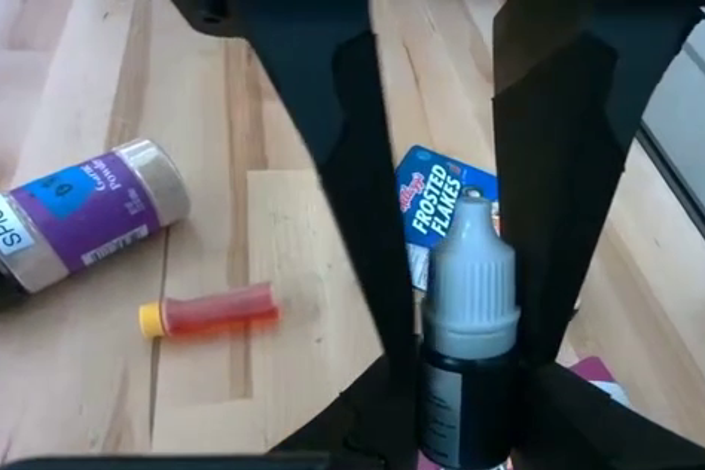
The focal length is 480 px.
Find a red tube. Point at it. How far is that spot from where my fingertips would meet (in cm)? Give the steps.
Where the fingertips would meet: pixel (460, 356), depth ≈ 11.0 cm
Red tube: pixel (211, 313), depth ≈ 24.1 cm
Ahead = object depth - fingertip depth = 24.1 - 11.0 = 13.1 cm
Right of the fingertips ≈ -11.3 cm
Down from the fingertips ≈ 0.2 cm
Straight-line distance = √(ahead² + right² + down²) = √(13.1² + (-11.3)² + 0.2²) = 17.3 cm
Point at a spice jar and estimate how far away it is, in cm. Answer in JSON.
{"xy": [55, 216], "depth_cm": 22.2}
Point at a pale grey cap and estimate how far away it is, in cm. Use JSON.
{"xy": [470, 289], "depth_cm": 7.8}
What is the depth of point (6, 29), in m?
0.35
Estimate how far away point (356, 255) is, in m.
0.07
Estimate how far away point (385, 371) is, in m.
0.09
